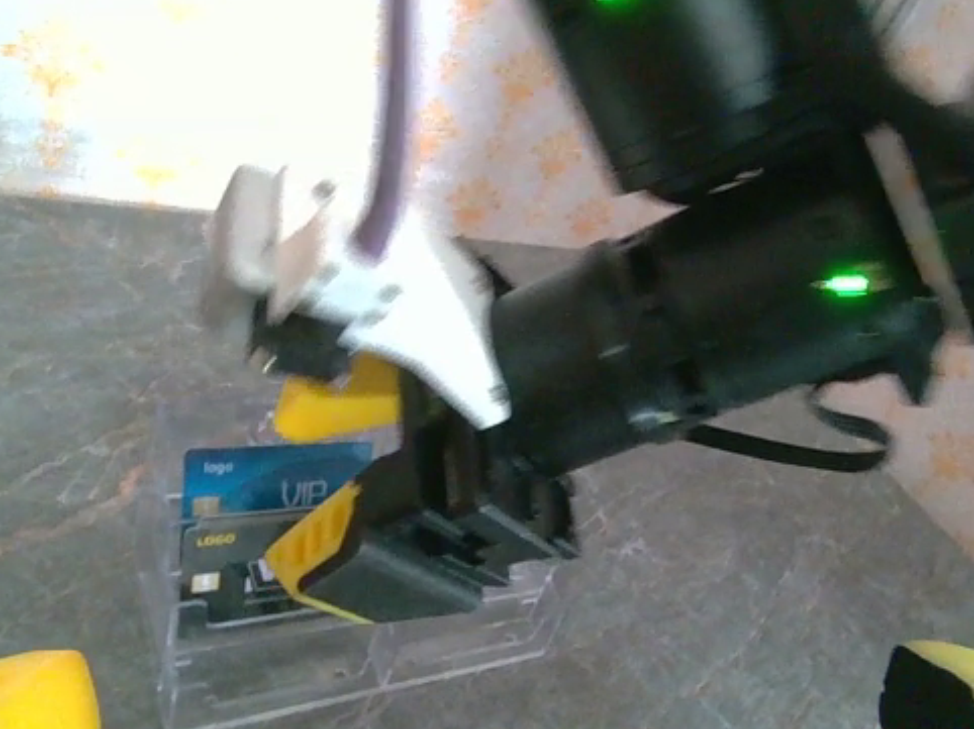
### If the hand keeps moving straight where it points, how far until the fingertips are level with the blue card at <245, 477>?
about 21.4 cm

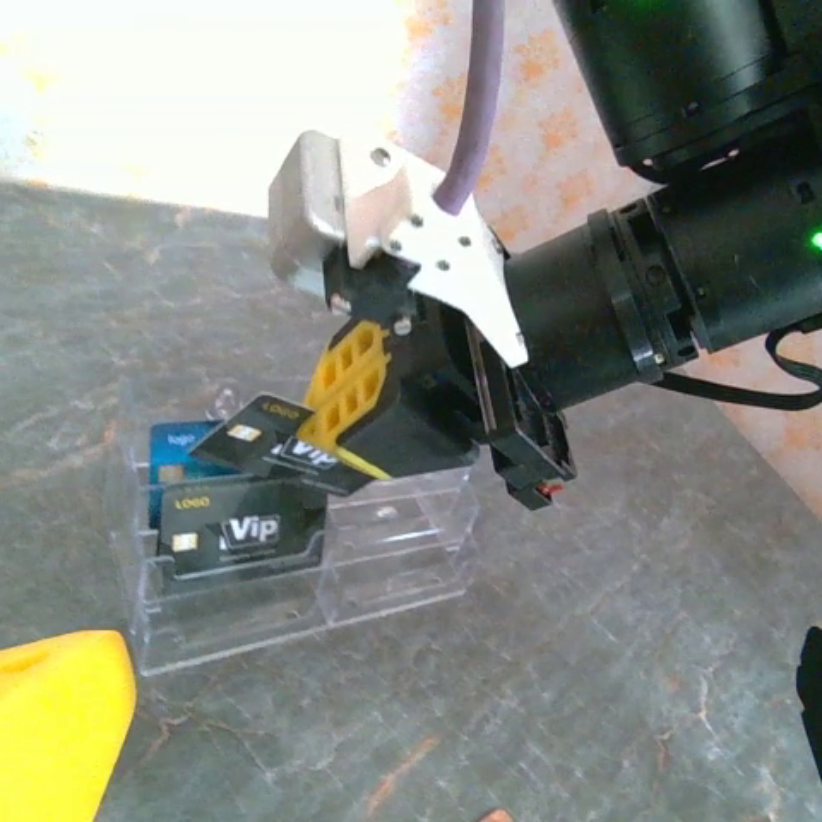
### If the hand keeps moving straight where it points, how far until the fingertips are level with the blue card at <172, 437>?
about 20.8 cm

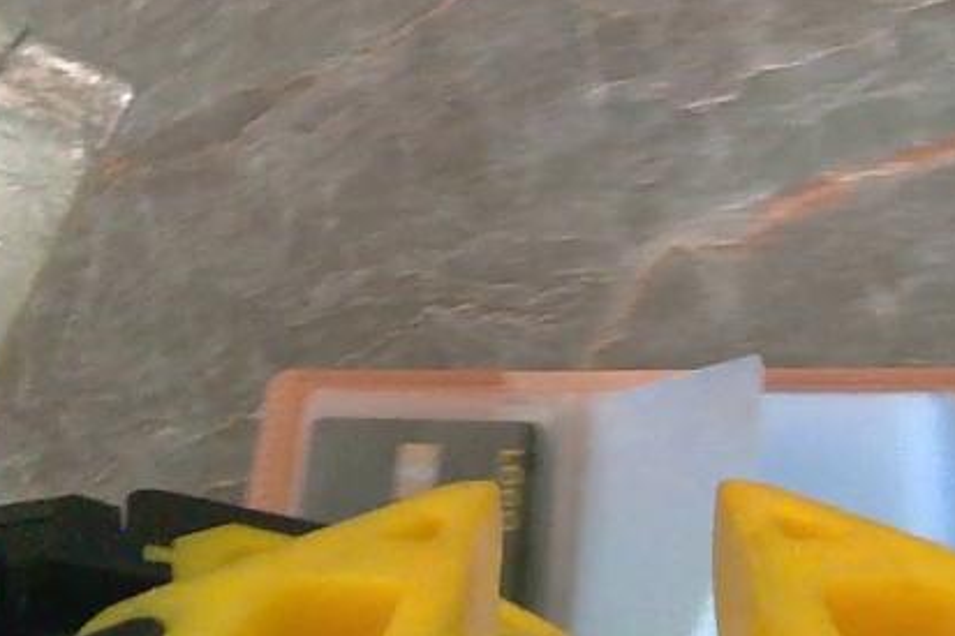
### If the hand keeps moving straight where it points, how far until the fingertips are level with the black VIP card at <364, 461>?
about 8.0 cm

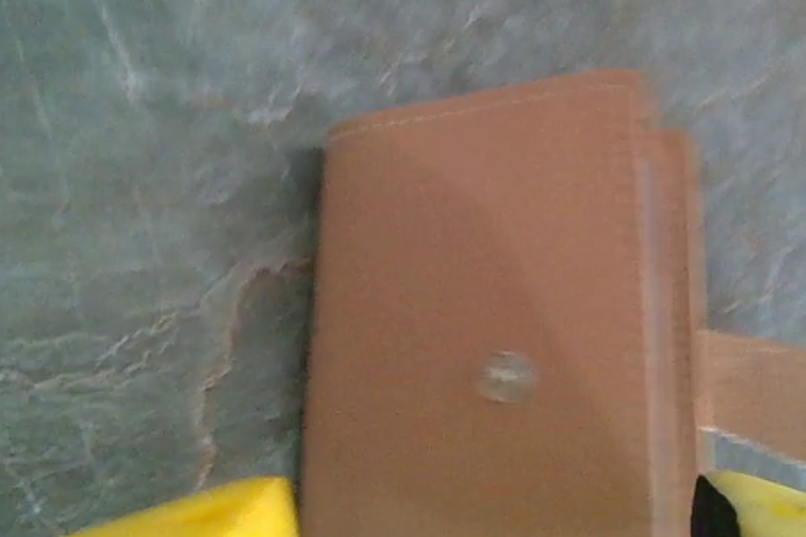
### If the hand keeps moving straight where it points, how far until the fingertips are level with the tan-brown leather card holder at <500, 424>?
about 2.6 cm

